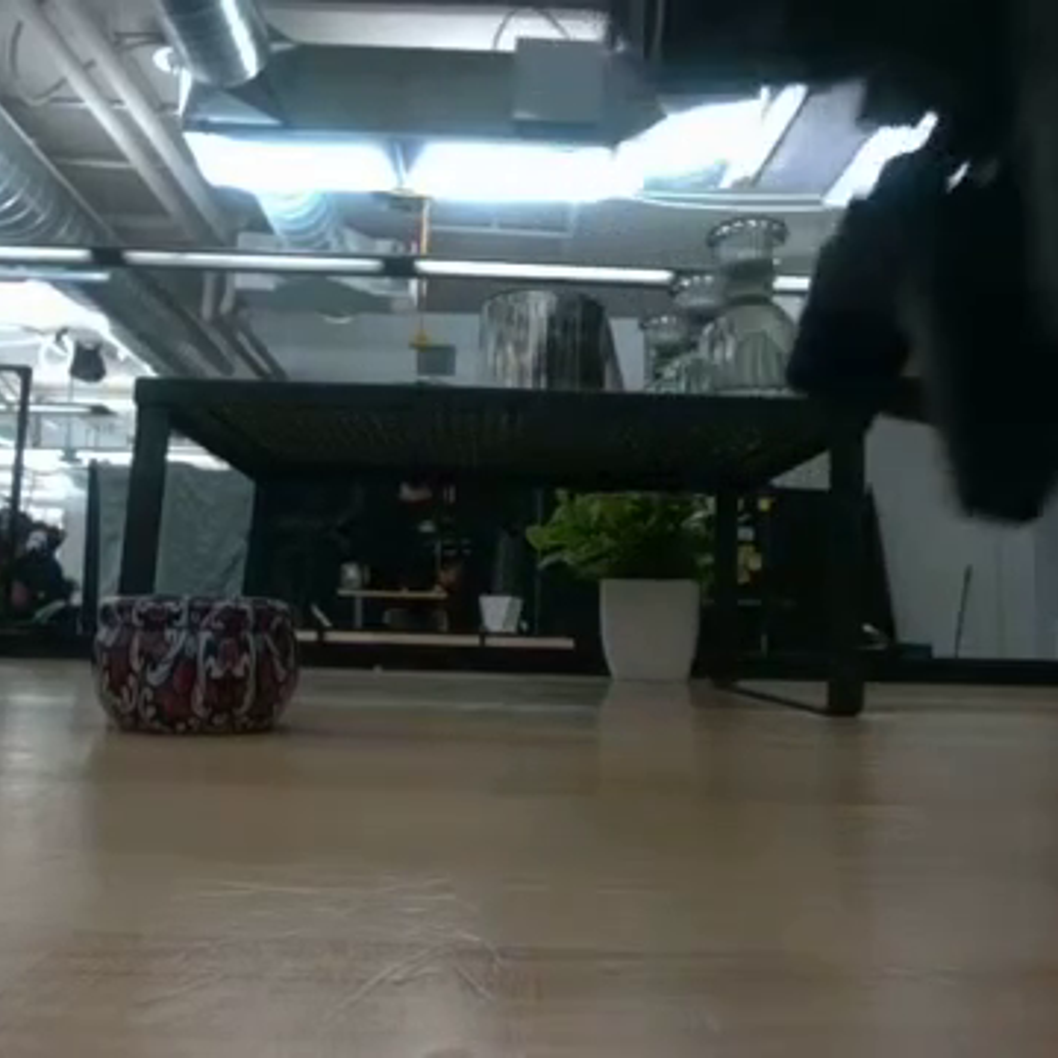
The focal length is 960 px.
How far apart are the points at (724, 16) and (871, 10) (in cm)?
2.9
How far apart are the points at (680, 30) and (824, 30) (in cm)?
2.9
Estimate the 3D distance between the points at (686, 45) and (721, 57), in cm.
0.8
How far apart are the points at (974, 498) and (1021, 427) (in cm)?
1.5
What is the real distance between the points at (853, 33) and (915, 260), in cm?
5.2
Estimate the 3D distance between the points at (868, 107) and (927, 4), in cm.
2.3
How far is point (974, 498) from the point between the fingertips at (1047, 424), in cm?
1.8
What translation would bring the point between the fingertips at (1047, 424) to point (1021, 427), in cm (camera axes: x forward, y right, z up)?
2.0, 0.7, 0.2
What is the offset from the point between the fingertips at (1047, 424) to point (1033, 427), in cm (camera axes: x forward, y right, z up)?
2.0, 0.9, 0.2
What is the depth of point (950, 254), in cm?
17.3
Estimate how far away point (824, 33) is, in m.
0.190
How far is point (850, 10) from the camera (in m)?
0.186
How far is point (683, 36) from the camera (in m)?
0.190
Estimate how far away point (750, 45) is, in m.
0.192
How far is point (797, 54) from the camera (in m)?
0.194
